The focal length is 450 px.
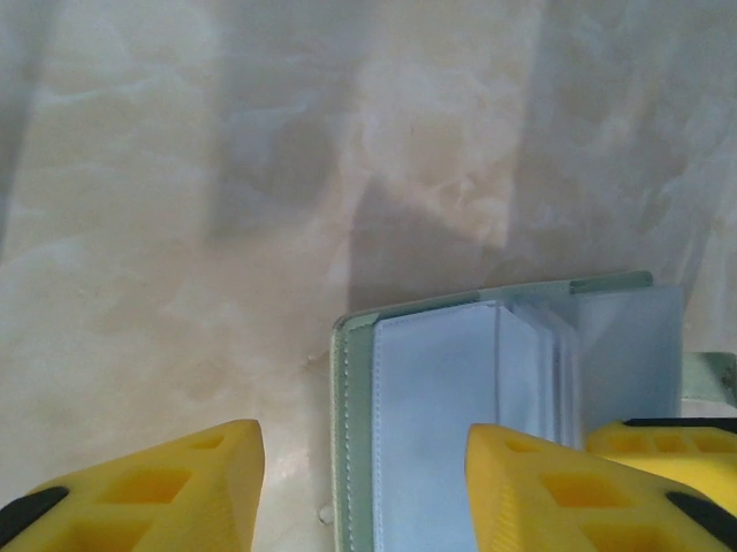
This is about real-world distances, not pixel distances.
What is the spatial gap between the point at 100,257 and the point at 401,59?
97 mm

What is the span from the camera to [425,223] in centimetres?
14.0

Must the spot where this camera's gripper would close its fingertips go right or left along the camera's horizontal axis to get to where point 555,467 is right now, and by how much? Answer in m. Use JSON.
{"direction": "right", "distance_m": 0.030}

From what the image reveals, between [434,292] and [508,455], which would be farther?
[434,292]

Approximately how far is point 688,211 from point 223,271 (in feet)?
0.74

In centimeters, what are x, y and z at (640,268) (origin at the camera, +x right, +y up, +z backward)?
(12.6, 0.5, -20.2)

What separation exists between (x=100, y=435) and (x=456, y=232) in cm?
11.2

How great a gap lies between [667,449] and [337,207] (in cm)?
13.1

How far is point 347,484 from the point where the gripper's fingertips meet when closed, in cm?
4.2

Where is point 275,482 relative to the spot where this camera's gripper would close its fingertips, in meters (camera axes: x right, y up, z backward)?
(-0.023, -0.020, -0.026)

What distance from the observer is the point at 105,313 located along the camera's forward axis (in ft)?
0.32

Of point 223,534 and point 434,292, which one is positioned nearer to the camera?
point 223,534

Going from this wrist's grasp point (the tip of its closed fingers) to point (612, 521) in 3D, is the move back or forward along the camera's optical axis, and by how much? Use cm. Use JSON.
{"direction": "back", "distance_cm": 3.6}

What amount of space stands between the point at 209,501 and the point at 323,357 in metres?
0.06

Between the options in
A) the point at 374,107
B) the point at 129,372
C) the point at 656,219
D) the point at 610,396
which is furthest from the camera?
the point at 656,219

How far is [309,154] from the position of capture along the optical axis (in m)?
0.12

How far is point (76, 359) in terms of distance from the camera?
0.10 meters

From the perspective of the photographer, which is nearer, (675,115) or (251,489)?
(251,489)

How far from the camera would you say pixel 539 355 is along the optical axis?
144mm

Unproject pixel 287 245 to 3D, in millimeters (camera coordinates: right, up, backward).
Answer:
(-19, 9, -118)

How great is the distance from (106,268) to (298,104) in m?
0.06

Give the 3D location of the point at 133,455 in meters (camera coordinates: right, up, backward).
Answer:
(-0.038, -0.029, -0.074)

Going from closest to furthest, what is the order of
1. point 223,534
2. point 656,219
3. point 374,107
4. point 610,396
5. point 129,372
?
point 223,534, point 129,372, point 374,107, point 610,396, point 656,219

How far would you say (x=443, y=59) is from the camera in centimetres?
14.0

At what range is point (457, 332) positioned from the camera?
143 mm

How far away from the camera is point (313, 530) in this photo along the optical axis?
126 millimetres

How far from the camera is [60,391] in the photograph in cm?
9.4
